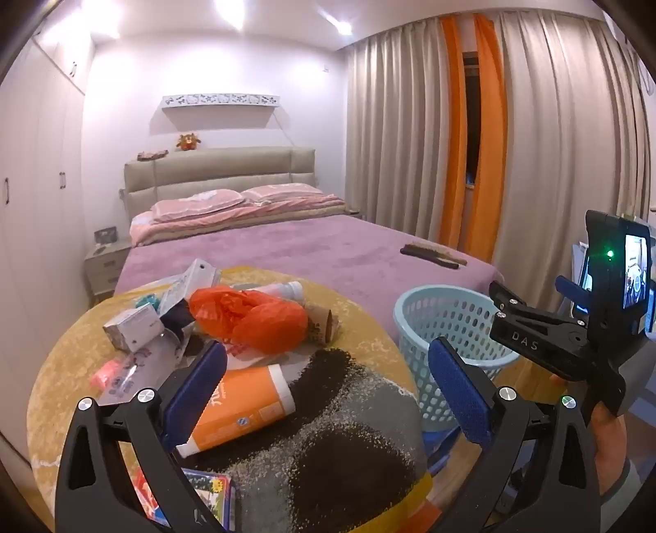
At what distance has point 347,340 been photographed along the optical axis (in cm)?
33.1

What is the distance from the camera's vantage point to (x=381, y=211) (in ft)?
8.078

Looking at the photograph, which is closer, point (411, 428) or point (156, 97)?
point (411, 428)

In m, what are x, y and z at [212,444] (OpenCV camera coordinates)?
(-0.101, 0.150, 0.164)

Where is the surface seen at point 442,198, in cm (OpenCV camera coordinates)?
(93.5, -60.5, 187.1)

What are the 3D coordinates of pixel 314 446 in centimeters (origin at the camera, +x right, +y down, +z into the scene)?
(-1.3, 15.9, 18.9)

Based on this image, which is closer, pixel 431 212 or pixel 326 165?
pixel 431 212

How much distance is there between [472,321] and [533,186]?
1.454 meters

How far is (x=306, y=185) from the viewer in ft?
7.045

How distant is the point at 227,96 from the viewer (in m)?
1.790

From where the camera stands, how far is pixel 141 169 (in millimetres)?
1538

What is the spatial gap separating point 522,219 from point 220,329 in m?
1.892

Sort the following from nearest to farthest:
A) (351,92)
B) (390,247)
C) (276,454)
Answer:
(276,454) → (390,247) → (351,92)

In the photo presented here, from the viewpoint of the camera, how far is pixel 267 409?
0.195 metres

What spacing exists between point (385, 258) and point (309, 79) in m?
2.407

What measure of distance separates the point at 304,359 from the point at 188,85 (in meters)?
2.545

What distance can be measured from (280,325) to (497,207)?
6.146ft

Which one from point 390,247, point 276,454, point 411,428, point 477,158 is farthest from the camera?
point 477,158

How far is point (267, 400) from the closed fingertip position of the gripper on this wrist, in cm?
11.7

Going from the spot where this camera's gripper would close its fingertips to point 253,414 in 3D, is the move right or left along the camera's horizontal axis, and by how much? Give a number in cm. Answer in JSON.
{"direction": "left", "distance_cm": 6.5}

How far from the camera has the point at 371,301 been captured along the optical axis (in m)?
0.802

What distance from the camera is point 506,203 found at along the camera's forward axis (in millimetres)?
1440

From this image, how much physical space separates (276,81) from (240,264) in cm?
219.5

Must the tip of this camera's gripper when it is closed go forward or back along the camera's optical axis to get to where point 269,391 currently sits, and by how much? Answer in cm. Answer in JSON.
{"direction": "forward", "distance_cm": 7.3}

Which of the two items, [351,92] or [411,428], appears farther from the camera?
[351,92]

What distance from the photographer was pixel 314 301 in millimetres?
415

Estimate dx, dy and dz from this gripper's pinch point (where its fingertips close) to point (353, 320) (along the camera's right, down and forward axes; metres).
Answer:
(0.037, 0.037, 0.242)
